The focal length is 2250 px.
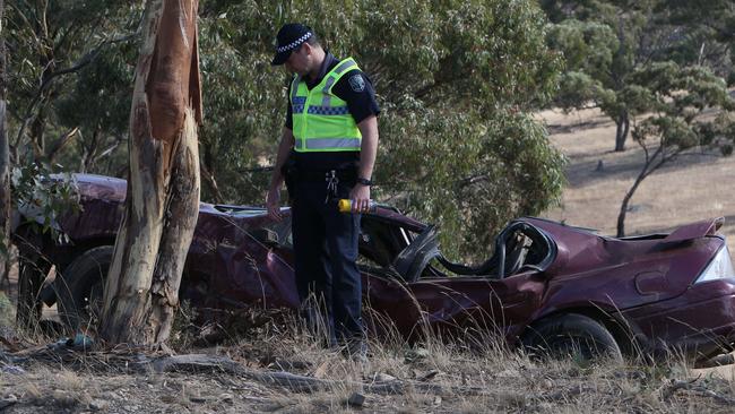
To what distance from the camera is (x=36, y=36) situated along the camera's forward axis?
95.0ft

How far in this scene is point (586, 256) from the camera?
1271 cm

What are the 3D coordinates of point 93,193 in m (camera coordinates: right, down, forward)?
(-1.70, -0.08, 13.92)

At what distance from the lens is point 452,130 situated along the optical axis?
33.4 metres

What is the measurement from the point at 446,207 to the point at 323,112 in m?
22.8

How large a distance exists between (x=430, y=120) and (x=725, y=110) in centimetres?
4228

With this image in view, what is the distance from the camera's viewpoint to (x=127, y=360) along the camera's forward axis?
382 inches

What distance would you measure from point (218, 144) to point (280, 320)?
18.2 metres

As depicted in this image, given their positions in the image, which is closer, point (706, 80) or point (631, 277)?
point (631, 277)

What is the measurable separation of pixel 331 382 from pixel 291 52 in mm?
2482

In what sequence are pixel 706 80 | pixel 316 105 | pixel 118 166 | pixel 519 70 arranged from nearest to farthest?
pixel 316 105, pixel 519 70, pixel 118 166, pixel 706 80

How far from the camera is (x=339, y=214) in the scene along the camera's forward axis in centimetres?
1108

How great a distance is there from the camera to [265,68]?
28656mm

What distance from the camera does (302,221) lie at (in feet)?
37.9

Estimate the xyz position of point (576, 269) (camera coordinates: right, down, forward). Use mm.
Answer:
(1168, 351, 12578)

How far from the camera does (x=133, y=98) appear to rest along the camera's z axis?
10.4 metres

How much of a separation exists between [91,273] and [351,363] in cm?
395

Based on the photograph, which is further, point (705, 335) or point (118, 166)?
point (118, 166)

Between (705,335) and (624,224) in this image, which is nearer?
(705,335)

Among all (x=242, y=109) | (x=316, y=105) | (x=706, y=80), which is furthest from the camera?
(x=706, y=80)

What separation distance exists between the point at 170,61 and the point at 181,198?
65 cm

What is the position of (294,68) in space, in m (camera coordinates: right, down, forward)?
(-0.36, -0.69, 11.12)

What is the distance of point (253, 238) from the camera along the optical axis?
43.2 ft
